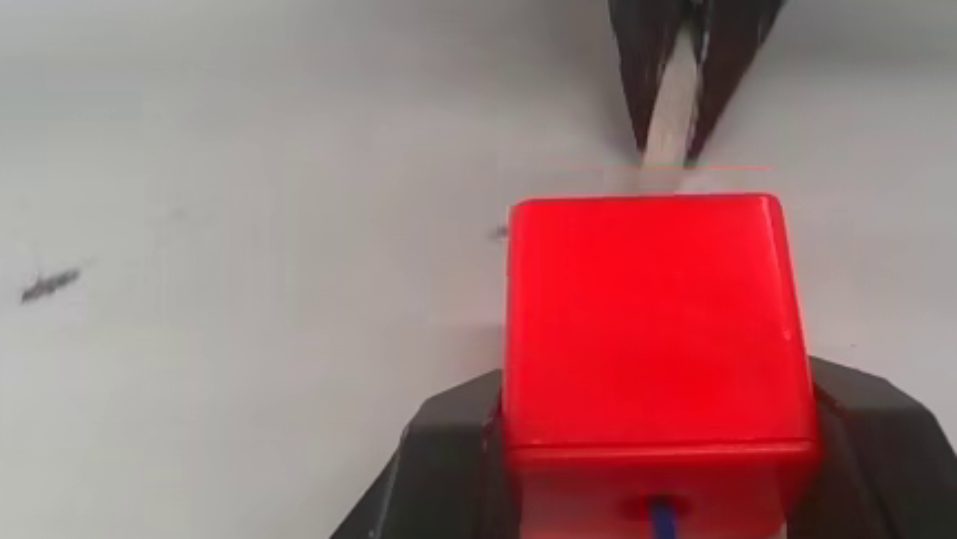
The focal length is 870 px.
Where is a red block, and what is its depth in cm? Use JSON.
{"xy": [653, 339], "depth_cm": 8.3}
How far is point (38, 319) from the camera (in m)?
0.114
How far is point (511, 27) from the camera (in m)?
0.137
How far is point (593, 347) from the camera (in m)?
0.083
